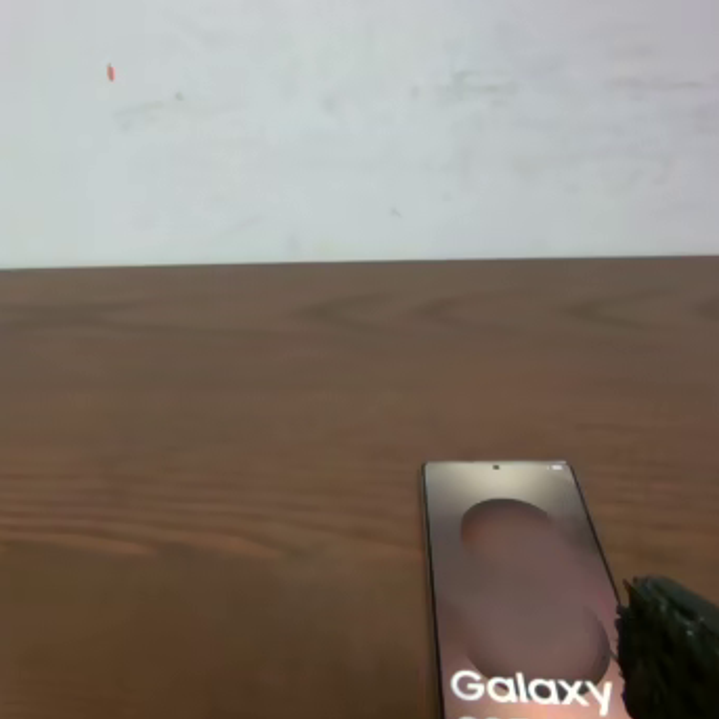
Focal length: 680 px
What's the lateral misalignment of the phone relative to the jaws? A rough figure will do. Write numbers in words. Right ten centimetres.
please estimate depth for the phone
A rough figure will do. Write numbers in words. Twenty-eight centimetres.
